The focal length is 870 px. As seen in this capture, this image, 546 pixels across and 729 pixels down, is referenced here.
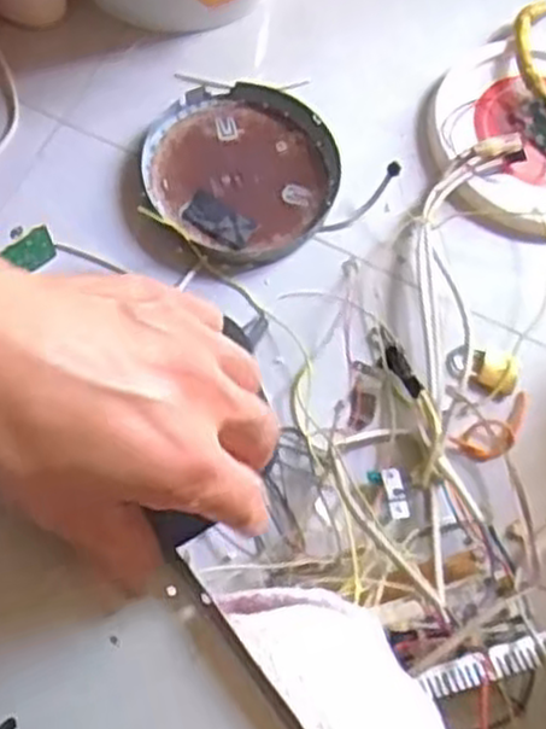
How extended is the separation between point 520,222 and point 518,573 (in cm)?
32.5

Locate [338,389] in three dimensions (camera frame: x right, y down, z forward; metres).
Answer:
(0.056, 0.018, 0.843)

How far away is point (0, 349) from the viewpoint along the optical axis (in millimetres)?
262

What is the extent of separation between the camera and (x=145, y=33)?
36.95 inches

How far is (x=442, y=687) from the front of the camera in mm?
739

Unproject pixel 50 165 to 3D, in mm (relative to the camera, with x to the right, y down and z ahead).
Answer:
(-235, -208, 882)

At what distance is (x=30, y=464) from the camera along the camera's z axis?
27.4cm

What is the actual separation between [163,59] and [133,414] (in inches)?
28.71

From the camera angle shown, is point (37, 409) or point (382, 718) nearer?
point (37, 409)

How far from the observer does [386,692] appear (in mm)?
426

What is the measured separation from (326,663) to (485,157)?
24.20 inches

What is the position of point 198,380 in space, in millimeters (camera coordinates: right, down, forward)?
(-26, 5, 298)

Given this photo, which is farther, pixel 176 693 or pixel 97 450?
pixel 176 693

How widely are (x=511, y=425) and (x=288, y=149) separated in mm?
342

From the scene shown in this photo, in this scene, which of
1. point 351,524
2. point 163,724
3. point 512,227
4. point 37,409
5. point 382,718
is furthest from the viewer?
point 512,227

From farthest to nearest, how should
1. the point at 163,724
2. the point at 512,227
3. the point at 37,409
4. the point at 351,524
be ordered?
1. the point at 512,227
2. the point at 351,524
3. the point at 163,724
4. the point at 37,409

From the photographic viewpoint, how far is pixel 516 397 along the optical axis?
2.824ft

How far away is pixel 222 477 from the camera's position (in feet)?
0.985

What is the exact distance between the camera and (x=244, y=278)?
0.872m

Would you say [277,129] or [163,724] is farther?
[277,129]

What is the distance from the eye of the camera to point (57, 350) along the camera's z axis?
273 mm

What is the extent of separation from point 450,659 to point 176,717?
0.431 m

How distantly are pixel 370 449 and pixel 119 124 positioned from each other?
41.2 centimetres
